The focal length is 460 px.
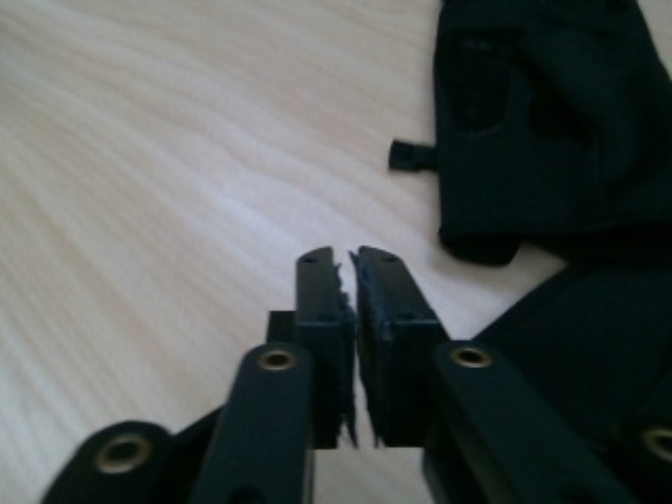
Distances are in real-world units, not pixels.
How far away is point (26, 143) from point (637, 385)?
0.235 meters

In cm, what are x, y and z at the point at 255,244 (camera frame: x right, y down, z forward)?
(-3.0, -0.3, 16.4)

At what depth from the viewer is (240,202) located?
0.570 feet

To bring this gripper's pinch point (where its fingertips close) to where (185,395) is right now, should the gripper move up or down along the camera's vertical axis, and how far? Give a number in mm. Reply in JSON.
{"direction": "down", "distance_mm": 37}

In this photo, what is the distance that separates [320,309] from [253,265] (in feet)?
0.281

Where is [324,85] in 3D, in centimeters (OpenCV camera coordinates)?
(-0.6, -7.7, 21.0)

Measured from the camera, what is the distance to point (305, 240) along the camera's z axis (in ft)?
0.545

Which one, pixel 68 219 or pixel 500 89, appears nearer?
pixel 68 219

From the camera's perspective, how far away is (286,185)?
179mm

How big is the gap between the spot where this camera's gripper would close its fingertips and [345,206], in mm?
66

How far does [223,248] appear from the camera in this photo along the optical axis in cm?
16.3

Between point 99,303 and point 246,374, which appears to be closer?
point 246,374

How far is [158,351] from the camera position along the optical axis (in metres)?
0.142

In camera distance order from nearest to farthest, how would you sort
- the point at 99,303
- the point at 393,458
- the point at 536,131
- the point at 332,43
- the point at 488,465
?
the point at 488,465 < the point at 393,458 < the point at 99,303 < the point at 536,131 < the point at 332,43

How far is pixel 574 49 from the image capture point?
20.1 cm

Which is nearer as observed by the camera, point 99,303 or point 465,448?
point 465,448

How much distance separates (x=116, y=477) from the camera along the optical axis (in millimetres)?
49

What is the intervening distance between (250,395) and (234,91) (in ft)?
0.582

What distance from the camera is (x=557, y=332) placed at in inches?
5.24

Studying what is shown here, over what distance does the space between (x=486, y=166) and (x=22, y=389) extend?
171 millimetres

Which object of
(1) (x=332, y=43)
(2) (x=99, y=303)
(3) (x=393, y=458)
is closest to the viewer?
(3) (x=393, y=458)

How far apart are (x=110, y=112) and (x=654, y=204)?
211 mm

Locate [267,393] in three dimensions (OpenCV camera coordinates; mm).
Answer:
(-9, 19, 60)

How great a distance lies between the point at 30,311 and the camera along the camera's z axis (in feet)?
0.482

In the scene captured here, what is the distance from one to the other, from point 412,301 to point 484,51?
16.6cm

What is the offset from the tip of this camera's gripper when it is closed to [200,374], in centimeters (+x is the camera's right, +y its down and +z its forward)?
(-4.3, 3.2, 2.6)

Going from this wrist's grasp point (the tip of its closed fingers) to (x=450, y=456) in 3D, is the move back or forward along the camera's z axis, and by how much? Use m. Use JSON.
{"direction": "back", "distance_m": 0.047}
